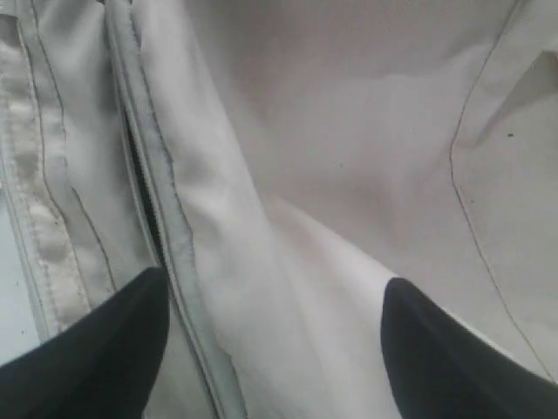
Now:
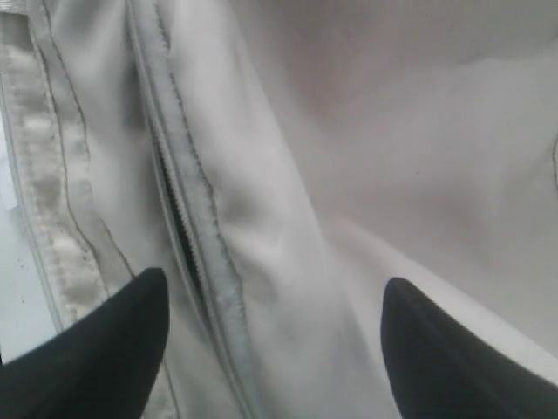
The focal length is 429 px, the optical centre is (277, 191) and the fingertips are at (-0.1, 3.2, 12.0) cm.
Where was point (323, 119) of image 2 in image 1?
[263, 117]
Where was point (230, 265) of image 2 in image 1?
[184, 219]
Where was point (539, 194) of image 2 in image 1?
[440, 189]
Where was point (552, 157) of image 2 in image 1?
[449, 157]
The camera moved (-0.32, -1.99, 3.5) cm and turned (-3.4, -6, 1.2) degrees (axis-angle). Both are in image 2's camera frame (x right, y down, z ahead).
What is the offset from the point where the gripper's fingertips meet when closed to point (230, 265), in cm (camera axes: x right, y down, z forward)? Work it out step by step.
Match in image 1: (184, 219)
Lens distortion: small
Corrected for the turn = (184, 219) rotated by (3.4, 6, -1.2) degrees = (231, 195)
Shift in y = 195 − 265 = -70 px
Pixels from centre = 195 − 191 = 4 px
Depth = (focal length × move down − pixels from centre × move ahead) ÷ shift = (429 × (-1.99) − 4 × 3.5) ÷ (-70) = (-853.71 − 14) ÷ (-70) = -867.71 ÷ (-70) = 12.4 cm
Right of the camera = (x − centre x) × depth ÷ focal length = (230 − 277) × 12.4 ÷ 429 = -1.4 cm
Down from the camera = (y − centre y) × depth ÷ focal length = (265 − 191) × 12.4 ÷ 429 = 2.1 cm
From the fingertips = (right, down, depth) − fingertips = (-1.4, 2.1, 12.4) − (-0.1, 3.2, 12.0) = (-1.3, -1.1, 0.4) cm
Would the fingertips close on that exact spot? maybe
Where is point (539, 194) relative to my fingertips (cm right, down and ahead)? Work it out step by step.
Match in image 1: (440, 189)
Lens distortion: small
Corrected for the turn = (440, 189) rotated by (3.4, 6, -1.2) degrees = (494, 159)
Shift in x = 494 − 539 = -45 px
Pixels from centre = 494 − 277 = 217 px
Depth = (focal length × move right − pixels from centre × move ahead) ÷ shift = (429 × (-0.32) − 217 × 3.5) ÷ (-45) = (-137.28 − 759.5) ÷ (-45) = -896.78 ÷ (-45) = 19.9 cm
Right of the camera ≈ 12.0 cm
Down from the camera ≈ 0.1 cm
From the fingertips = (right, down, depth) − fingertips = (12.0, 0.1, 19.9) − (-0.1, 3.2, 12.0) = (12.1, -3.1, 7.9) cm
Would the fingertips close on that exact spot? no
